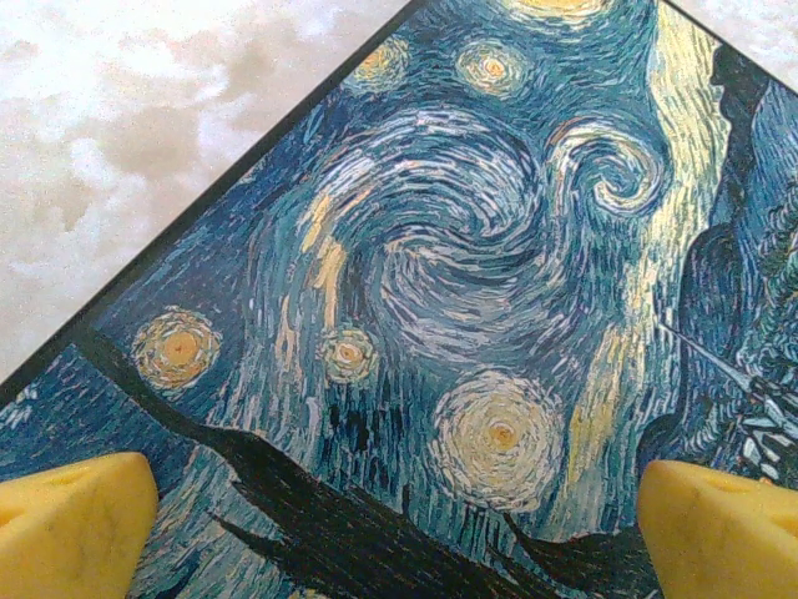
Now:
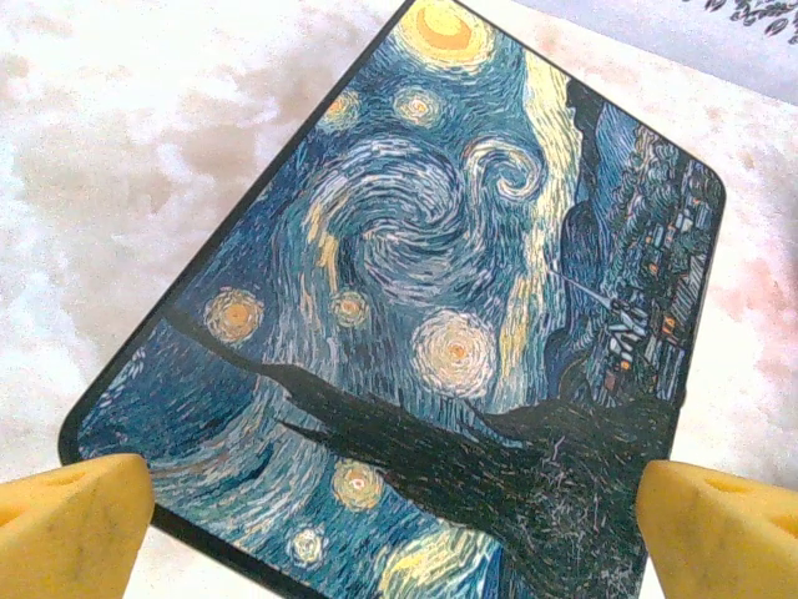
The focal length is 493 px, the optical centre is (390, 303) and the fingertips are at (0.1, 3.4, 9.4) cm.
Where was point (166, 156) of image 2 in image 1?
[82, 155]
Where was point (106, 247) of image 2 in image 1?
[6, 280]
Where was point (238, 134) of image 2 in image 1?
[175, 118]
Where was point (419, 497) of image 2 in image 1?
out of view
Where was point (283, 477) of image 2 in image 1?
out of view
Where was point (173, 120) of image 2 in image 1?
[91, 107]
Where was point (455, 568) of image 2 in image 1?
out of view
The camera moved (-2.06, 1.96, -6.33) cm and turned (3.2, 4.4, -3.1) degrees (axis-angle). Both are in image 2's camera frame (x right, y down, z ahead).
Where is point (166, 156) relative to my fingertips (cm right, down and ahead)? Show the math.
Same point in image 1: (82, 155)
Lens distortion: small
Without the rotation = (82, 155) rotated by (-3.2, -4.4, 3.1) degrees = (41, 160)
Disparity in x = 41 − 166 = -125 px
Pixels from centre = 41 − 390 = -349 px
Depth = (focal length × move right − pixels from centre × move ahead) / disparity = (493 × (-2.06) − (-349) × (-6.33)) / (-125) = (-1015.58 − 2209.17) / (-125) = -3224.75 / (-125) = 25.8 cm
Right of the camera ≈ -11.9 cm
Down from the camera ≈ -7.8 cm
From the fingertips = (right, down, depth) − fingertips = (-11.9, -7.8, 25.8) − (0.1, 3.4, 9.4) = (-12.0, -11.2, 16.4) cm
Between the fingers? no
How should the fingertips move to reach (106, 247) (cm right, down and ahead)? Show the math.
Same point in image 1: (6, 280)
Lens distortion: small
Without the rotation = (6, 280) rotated by (-3.2, -4.4, 3.1) degrees = (-57, 284)
Disparity in x = -57 − 106 = -163 px
Pixels from centre = -57 − 390 = -447 px
Depth = (focal length × move right − pixels from centre × move ahead) / disparity = (493 × (-2.06) − (-447) × (-6.33)) / (-163) = (-1015.58 − 2829.51) / (-163) = -3845.09 / (-163) = 23.6 cm
Right of the camera ≈ -13.8 cm
Down from the camera ≈ -2.7 cm
From the fingertips = (right, down, depth) − fingertips = (-13.8, -2.7, 23.6) − (0.1, 3.4, 9.4) = (-13.9, -6.1, 14.2) cm
Between the fingers? no
